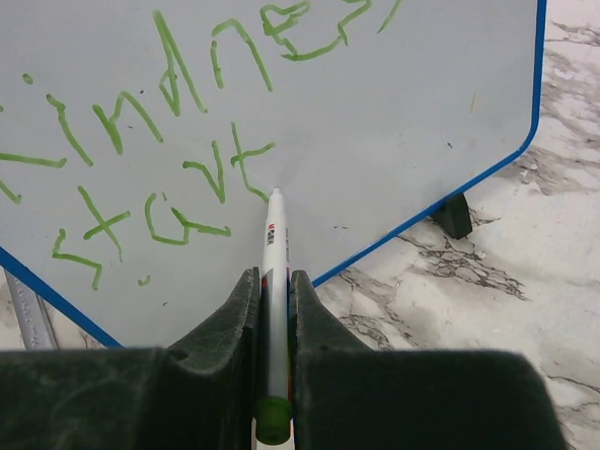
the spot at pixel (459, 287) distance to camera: 25.8 centimeters
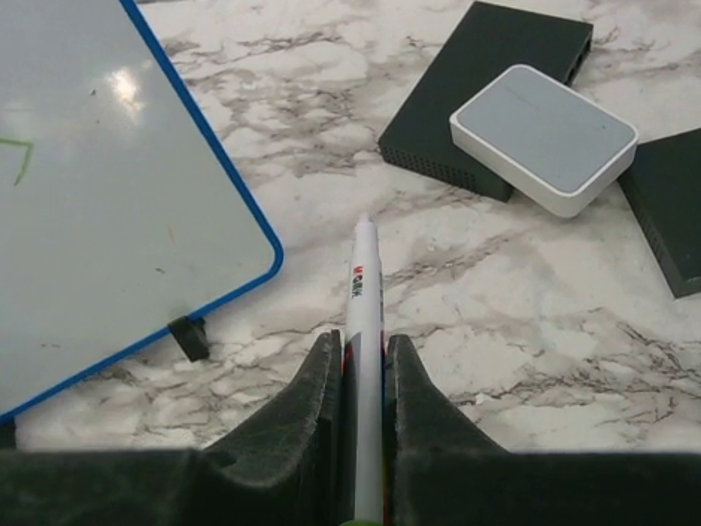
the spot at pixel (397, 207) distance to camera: 41.7 centimeters
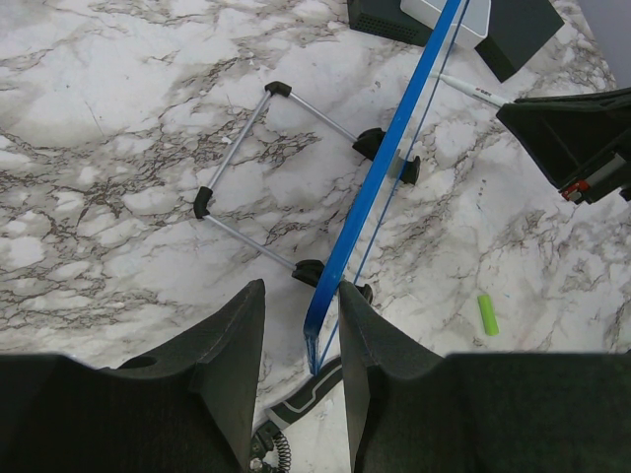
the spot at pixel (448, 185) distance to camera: 42.6 centimeters
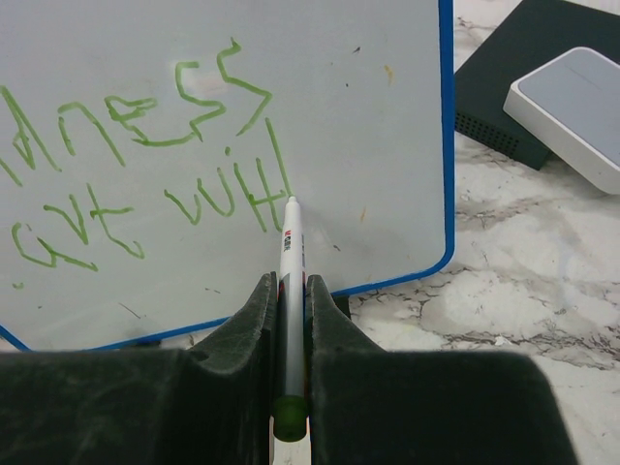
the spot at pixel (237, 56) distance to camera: 16.1 centimeters
